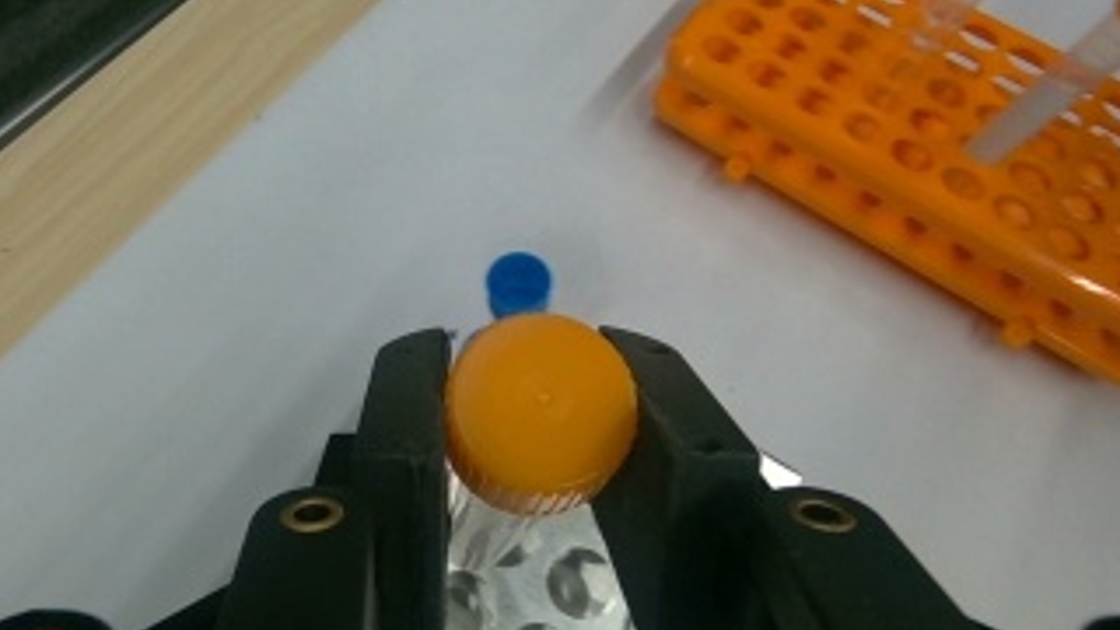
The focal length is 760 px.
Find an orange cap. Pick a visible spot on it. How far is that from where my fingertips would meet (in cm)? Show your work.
Where the fingertips would meet: pixel (516, 393), depth ≈ 11.4 cm
Orange cap: pixel (540, 390), depth ≈ 8.9 cm
Forward = object depth - fingertip depth = 8.9 - 11.4 = -2.5 cm
Right of the fingertips ≈ 0.1 cm
Down from the fingertips ≈ -0.2 cm
Total distance = √(forward² + right² + down²) = √((-2.5)² + 0.1² + (-0.2)²) = 2.5 cm
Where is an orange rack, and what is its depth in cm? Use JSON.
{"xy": [1051, 232], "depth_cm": 30.2}
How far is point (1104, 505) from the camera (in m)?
0.301
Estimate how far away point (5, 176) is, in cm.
35.6
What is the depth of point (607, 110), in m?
0.371
